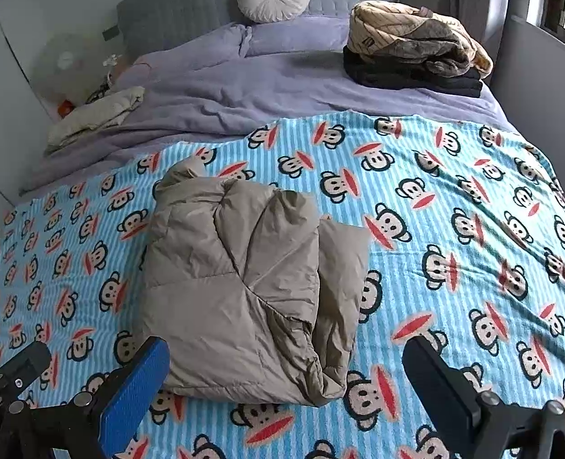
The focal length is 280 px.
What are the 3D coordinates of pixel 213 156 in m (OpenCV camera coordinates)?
(-0.155, -0.166, 0.595)

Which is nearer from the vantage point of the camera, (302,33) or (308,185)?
(308,185)

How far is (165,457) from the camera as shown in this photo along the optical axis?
25.8 centimetres

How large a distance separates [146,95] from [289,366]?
1.052 meters

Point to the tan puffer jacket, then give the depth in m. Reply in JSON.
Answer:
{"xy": [247, 286], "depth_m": 0.303}

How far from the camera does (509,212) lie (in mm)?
399

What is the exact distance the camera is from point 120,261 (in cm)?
47.8

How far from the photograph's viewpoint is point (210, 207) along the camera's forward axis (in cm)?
37.5

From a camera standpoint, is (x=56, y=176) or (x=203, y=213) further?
(x=56, y=176)

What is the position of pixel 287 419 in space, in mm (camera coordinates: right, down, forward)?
(5, 235, 286)

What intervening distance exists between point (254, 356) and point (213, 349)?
0.150 ft

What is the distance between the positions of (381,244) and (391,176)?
0.491 ft

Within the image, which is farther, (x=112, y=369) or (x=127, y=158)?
(x=127, y=158)

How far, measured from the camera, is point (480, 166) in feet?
1.548

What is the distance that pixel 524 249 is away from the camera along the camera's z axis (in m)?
0.355

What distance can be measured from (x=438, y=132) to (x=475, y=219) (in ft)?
0.770

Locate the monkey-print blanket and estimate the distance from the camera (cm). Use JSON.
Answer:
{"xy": [451, 241], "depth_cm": 39.5}

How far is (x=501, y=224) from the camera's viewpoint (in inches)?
15.39

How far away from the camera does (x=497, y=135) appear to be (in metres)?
0.491
